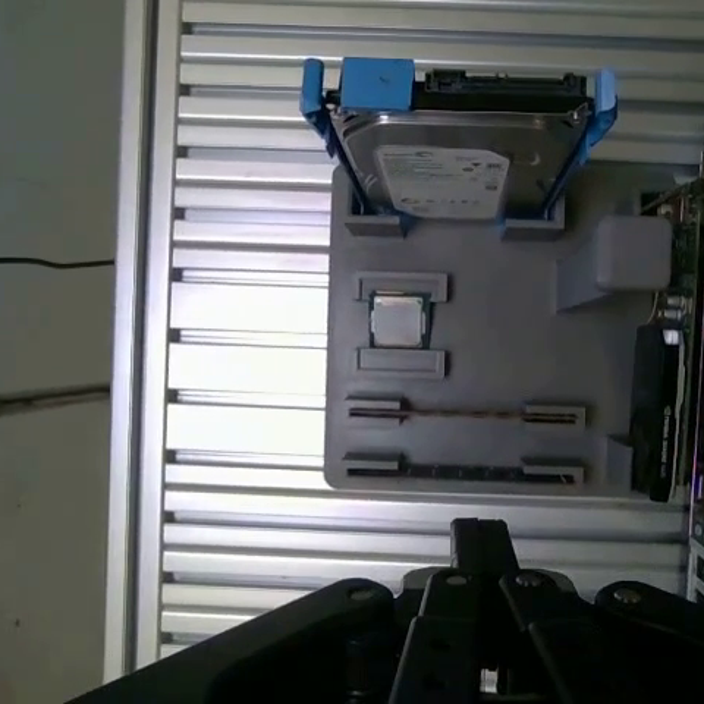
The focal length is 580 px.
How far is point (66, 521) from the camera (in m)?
1.196
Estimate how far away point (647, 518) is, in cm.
36.9
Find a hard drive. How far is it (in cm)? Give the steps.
Pixel: (453, 145)
Edge pixels: (319, 134), (590, 148)
Size in pixels = sqrt((590 - 319)^2 + (148 - 134)^2) = 271 px
True size: about 11.1 cm
Depth = focal length * true size / size in pixels = 580 * 11.1 / 271 = 23.8 cm
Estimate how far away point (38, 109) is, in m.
1.182
